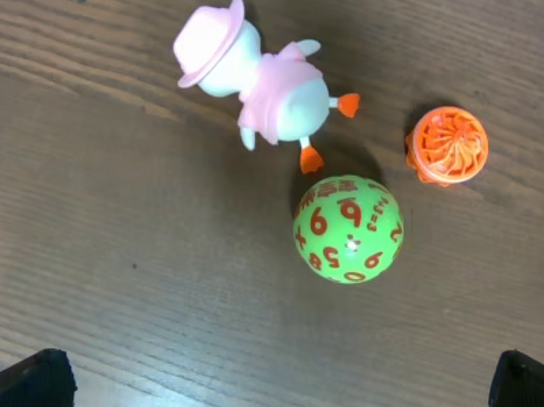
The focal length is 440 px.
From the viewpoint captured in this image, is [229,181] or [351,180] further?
[229,181]

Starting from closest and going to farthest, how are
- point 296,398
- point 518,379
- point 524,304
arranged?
1. point 518,379
2. point 296,398
3. point 524,304

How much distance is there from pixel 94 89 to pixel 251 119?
0.378 ft

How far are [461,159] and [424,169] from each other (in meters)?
0.026

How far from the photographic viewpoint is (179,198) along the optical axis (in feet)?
0.997

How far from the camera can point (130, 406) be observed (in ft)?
0.919

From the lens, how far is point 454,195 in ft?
1.043

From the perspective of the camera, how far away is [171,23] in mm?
324

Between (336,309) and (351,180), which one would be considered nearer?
(351,180)

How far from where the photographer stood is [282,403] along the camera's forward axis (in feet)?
0.942

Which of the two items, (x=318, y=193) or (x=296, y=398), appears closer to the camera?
(x=318, y=193)

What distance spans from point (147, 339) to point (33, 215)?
11.3 cm

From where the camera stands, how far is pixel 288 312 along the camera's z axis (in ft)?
0.974

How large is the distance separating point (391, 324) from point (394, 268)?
0.038m

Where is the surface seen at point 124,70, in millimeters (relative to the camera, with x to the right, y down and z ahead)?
(-104, -94, 316)

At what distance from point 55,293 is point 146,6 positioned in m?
0.212

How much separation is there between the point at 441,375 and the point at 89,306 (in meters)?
0.241

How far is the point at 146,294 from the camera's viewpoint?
0.958ft

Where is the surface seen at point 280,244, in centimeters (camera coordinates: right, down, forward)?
(0.5, 2.8, 30.4)

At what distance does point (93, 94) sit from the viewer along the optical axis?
31.1cm

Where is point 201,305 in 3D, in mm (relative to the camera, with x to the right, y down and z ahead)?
(-47, 68, 294)

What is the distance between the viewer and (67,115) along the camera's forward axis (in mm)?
308

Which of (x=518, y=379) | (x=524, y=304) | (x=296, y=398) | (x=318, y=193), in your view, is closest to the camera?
(x=518, y=379)
